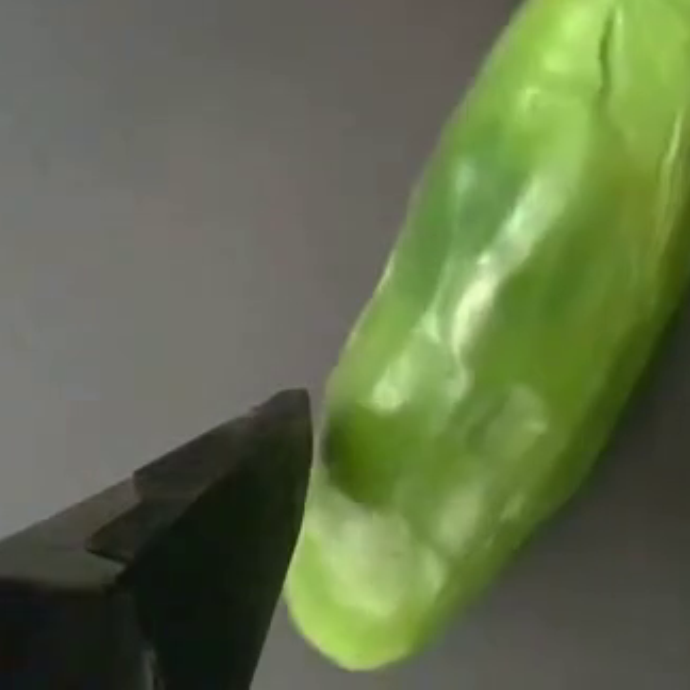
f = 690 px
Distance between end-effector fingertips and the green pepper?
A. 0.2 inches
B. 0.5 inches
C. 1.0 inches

C.

